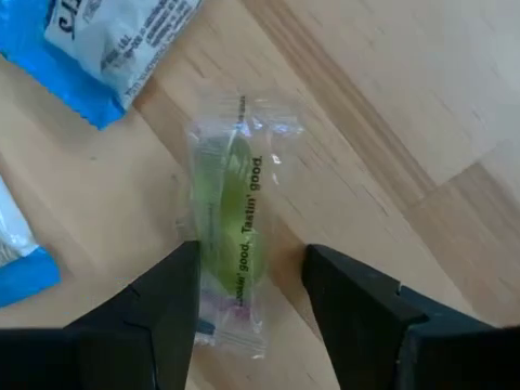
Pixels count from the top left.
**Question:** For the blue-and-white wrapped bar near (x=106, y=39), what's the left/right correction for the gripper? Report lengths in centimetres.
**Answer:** Roughly 4.0 centimetres to the left.

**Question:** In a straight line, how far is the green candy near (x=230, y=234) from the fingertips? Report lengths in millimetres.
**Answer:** The green candy near (x=230, y=234) is 12 millimetres away.

